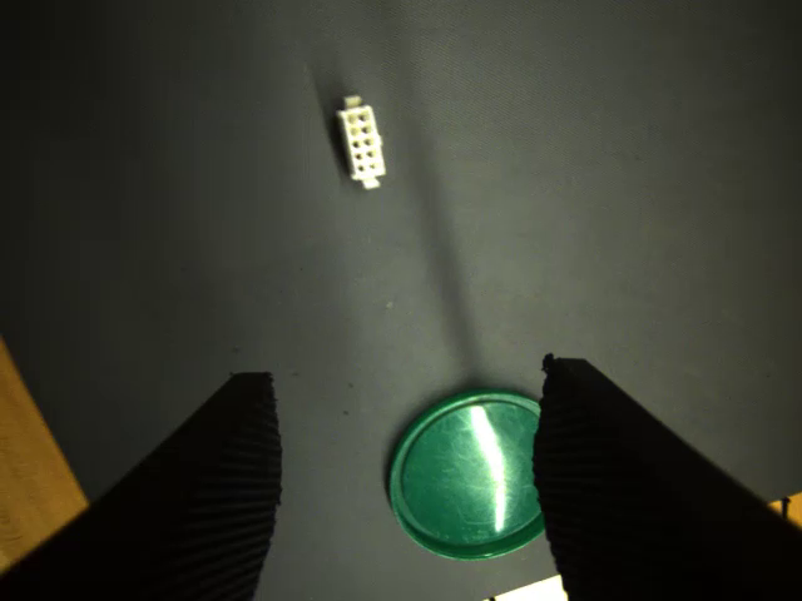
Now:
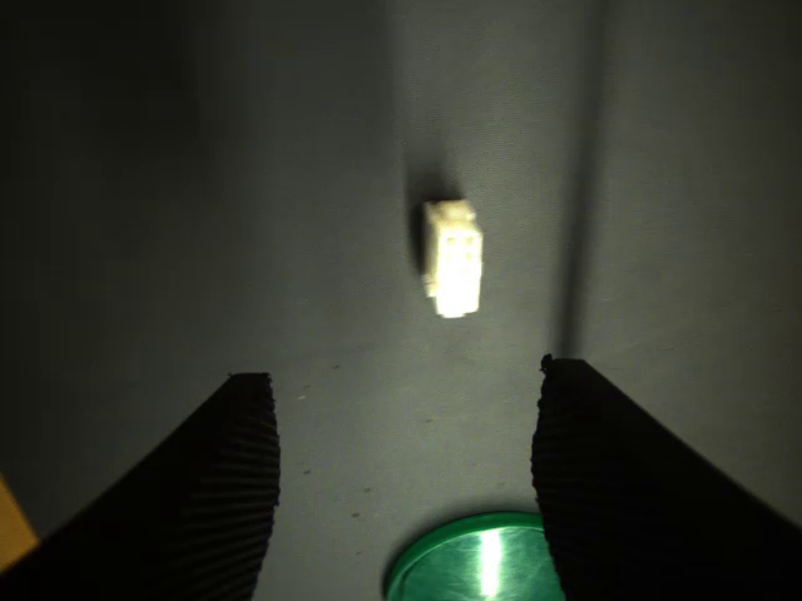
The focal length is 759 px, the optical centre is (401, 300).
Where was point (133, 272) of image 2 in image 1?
[46, 193]
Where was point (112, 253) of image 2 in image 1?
[26, 179]
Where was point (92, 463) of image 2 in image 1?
[40, 391]
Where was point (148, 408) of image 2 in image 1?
[81, 325]
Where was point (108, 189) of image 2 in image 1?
[15, 121]
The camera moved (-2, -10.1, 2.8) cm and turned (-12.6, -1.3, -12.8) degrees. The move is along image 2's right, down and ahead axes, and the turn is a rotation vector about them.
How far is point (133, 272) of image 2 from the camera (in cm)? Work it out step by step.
Match in image 1: (46, 193)
Lens distortion: small
Without the rotation = (46, 193) rotated by (12.6, 1.3, 12.8) degrees = (96, -63)
Parallax in y = -63 - 272 = -335 px
Pixels from centre = -63 - 300 = -363 px
Depth = (focal length · move down - pixels from centre · move ahead) / parallax = (759 · (-10.1) - (-363) · 2.8) / (-335) = (-7665.9 - (-1016.4)) / (-335) = -6649.5 / (-335) = 19.8 cm
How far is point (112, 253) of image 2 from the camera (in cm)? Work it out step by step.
Match in image 1: (26, 179)
Lens distortion: small
Without the rotation = (26, 179) rotated by (12.6, 1.3, 12.8) degrees = (78, -84)
Parallax in y = -84 - 253 = -337 px
Pixels from centre = -84 - 300 = -384 px
Depth = (focal length · move down - pixels from centre · move ahead) / parallax = (759 · (-10.1) - (-384) · 2.8) / (-337) = (-7665.9 - (-1075.2)) / (-337) = -6590.7 / (-337) = 19.6 cm
